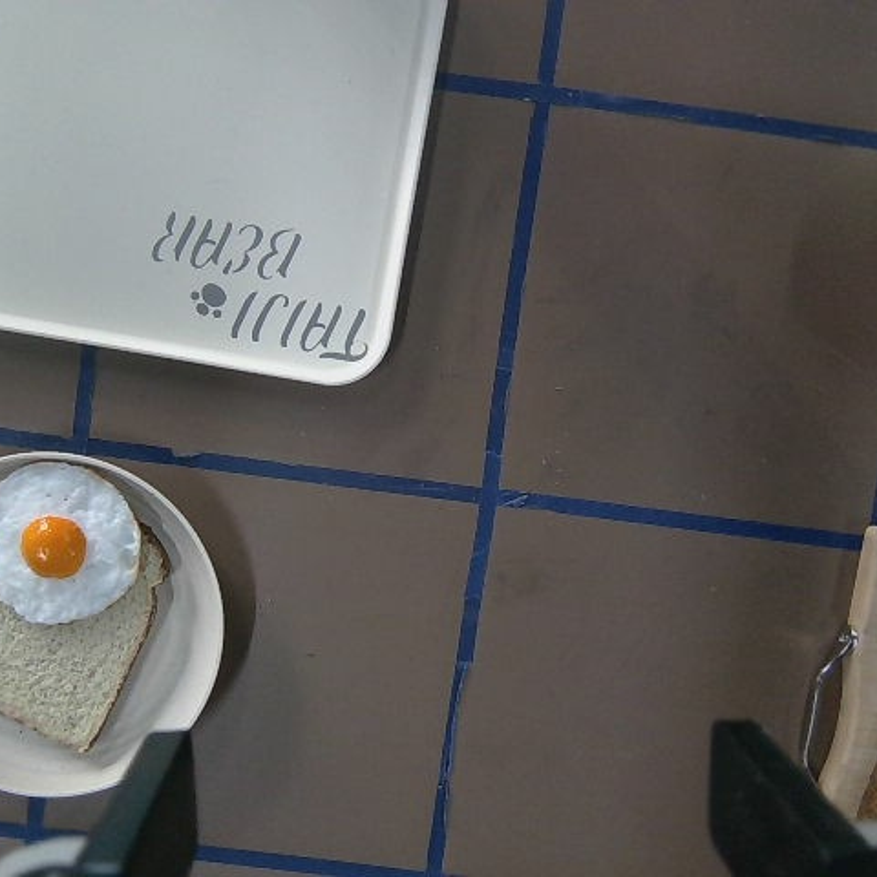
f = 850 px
To put the orange yolk dead centre, is aiming the camera a bit more to the right the correct fix?
No.
Does the orange yolk fall inside the left half of the frame?
Yes.
